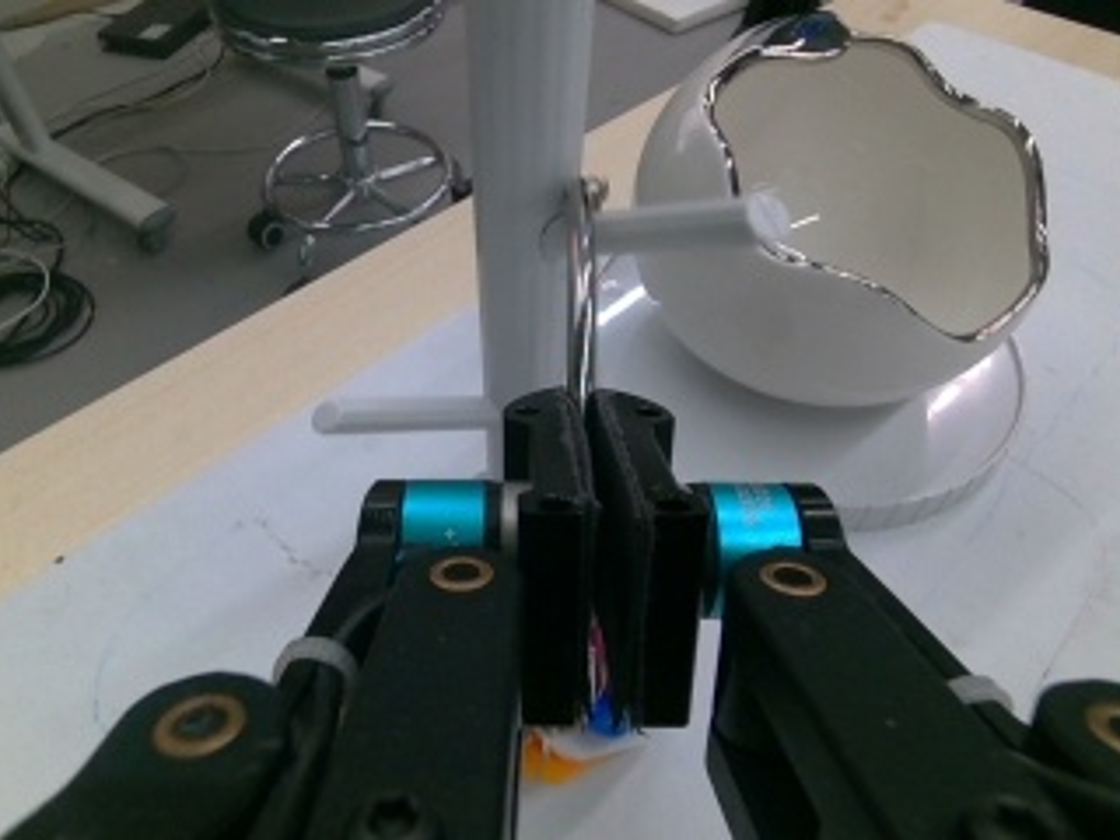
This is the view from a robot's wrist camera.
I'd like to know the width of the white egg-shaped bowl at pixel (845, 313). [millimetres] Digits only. 124
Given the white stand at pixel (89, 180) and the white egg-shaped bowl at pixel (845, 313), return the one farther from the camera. white stand
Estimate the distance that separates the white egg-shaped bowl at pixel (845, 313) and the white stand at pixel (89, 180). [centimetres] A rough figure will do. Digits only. 161
